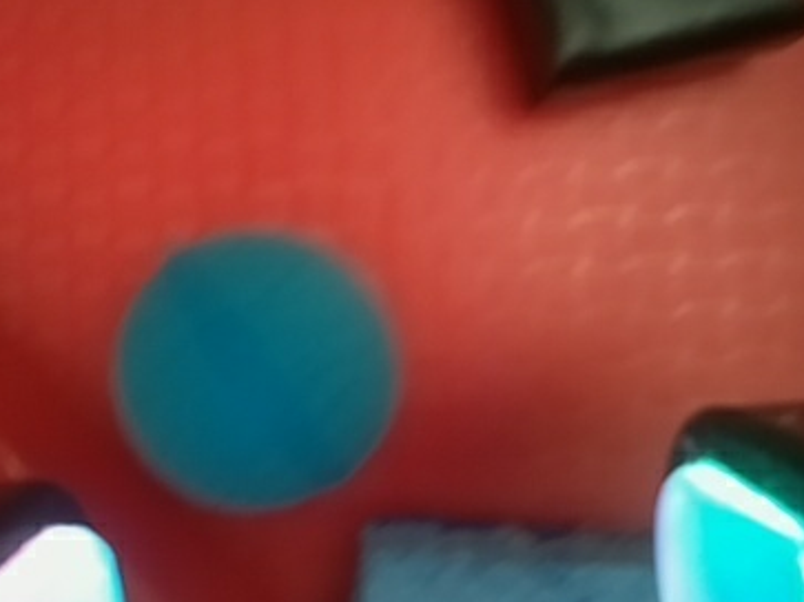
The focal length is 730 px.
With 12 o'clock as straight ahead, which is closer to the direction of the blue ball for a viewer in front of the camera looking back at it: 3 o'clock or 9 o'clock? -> 3 o'clock
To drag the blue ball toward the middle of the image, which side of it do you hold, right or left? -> right
